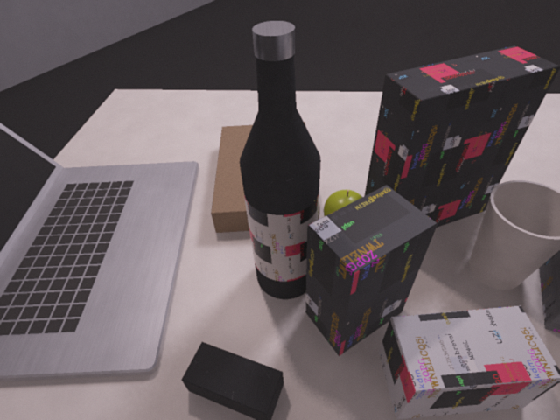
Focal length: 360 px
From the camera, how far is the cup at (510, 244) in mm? around 377 mm
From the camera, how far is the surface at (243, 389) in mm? around 336 mm
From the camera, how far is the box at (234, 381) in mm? around 342 mm
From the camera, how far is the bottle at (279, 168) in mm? around 302 mm
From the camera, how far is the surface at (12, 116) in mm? around 2126 mm
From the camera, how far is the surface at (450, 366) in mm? around 301 mm
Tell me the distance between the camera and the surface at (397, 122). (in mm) around 382 mm
